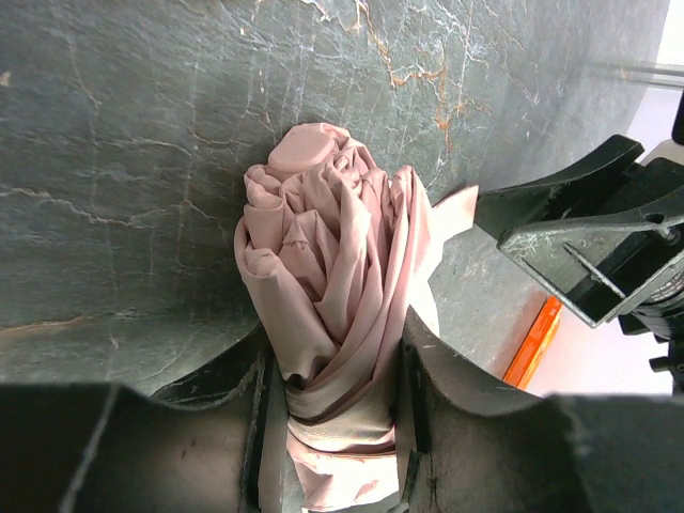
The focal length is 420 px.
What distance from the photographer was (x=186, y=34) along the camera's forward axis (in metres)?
0.092

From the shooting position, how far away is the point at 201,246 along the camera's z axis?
0.382ft

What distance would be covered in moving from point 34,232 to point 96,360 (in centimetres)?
3.7

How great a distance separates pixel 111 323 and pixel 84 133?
4.7 cm

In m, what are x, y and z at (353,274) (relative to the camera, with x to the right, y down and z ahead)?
(0.001, 0.004, 0.091)

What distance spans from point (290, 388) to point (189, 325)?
0.039 meters

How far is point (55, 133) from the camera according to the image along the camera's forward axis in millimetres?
80

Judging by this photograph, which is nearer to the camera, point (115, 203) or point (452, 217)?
point (115, 203)

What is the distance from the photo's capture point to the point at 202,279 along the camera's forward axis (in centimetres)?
12.1

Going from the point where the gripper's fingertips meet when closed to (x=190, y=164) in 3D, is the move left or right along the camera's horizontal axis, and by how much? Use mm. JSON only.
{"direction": "left", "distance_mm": 38}

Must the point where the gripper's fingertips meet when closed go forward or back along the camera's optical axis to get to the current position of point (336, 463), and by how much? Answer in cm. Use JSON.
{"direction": "back", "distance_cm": 3.2}

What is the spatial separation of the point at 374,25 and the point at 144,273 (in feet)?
0.346

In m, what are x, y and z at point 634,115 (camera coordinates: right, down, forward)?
(0.472, -0.234, 0.684)

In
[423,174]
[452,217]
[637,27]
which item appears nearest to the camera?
[423,174]

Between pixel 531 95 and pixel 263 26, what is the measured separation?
227 mm

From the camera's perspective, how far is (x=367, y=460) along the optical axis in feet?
0.383

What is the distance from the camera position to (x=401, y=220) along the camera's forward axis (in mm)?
98

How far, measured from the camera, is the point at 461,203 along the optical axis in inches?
9.28

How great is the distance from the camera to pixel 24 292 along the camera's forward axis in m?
0.086

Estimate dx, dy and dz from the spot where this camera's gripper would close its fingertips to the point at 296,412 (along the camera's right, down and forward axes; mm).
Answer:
(-11, 18, -48)

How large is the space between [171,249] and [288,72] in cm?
5.9

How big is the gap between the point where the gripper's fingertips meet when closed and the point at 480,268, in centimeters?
20.9

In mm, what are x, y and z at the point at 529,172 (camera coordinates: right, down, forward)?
(147, -69, 338)

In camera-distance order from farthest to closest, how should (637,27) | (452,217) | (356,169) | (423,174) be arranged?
(637,27) > (452,217) > (423,174) > (356,169)

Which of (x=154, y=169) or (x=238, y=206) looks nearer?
(x=154, y=169)

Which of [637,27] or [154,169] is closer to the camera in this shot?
[154,169]

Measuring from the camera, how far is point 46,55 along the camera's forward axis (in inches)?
2.95
